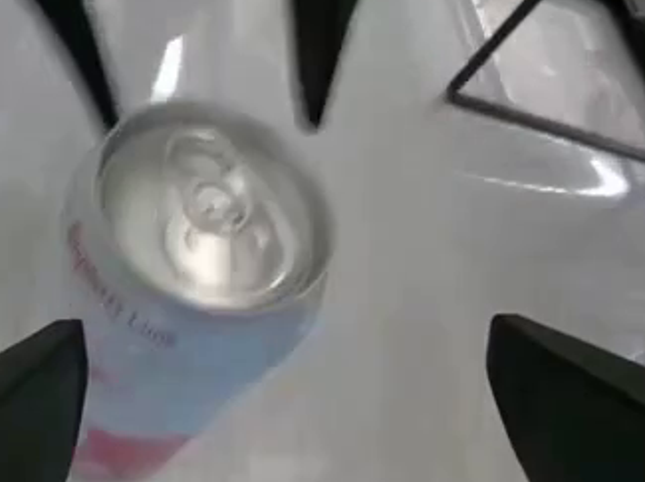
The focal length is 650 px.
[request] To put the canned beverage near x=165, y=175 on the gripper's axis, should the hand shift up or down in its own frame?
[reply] up
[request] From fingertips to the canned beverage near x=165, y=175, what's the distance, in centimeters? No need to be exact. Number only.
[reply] 5
